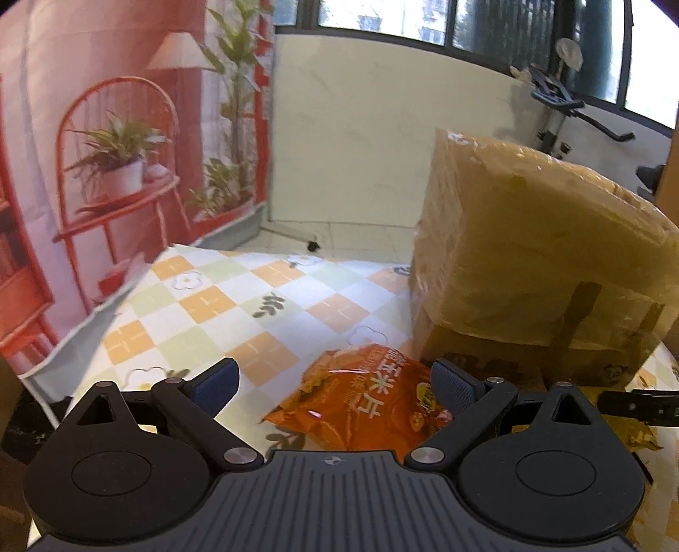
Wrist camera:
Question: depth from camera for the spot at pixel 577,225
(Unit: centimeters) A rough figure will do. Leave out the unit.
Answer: 17

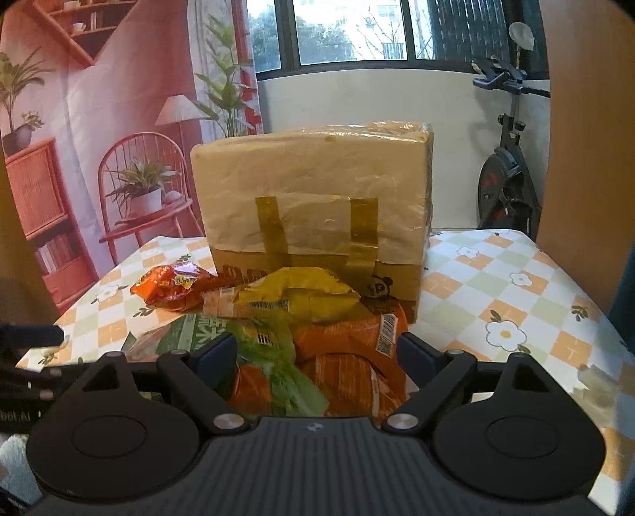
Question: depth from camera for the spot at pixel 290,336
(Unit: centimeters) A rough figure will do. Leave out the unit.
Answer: 24

